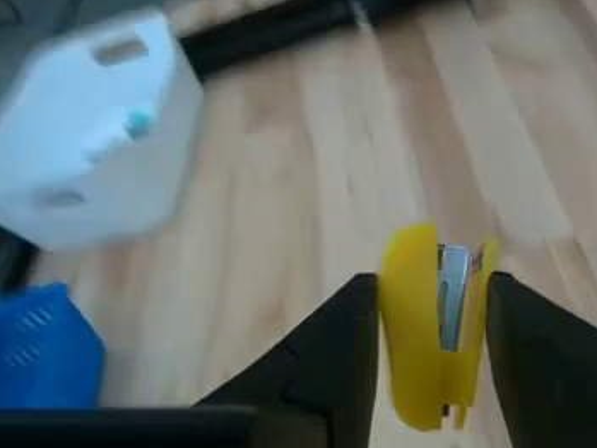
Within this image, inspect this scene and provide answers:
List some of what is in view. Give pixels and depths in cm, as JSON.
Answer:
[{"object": "small yellow stapler", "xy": [431, 327], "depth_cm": 10.0}]

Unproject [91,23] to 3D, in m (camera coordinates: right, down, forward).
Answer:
(-1.051, -1.039, 2.995)

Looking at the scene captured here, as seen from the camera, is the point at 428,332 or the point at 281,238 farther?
the point at 281,238

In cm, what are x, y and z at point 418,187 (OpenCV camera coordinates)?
(8.2, -2.5, 37.0)

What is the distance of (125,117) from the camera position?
0.553 m

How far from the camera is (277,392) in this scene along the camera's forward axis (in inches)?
2.49

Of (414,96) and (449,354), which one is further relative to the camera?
(414,96)

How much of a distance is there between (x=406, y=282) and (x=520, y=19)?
1.363 ft

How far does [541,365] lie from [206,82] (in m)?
0.529

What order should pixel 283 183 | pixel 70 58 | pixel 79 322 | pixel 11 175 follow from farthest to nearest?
pixel 70 58, pixel 11 175, pixel 283 183, pixel 79 322

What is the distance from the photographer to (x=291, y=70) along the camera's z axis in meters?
0.517

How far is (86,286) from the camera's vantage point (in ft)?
1.454

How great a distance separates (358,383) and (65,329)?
0.312 metres

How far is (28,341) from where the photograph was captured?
15.49 inches

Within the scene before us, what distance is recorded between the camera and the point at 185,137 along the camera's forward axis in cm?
48.8

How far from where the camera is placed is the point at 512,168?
34.7 cm

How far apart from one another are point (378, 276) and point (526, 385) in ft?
0.111

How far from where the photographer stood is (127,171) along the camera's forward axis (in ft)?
1.363
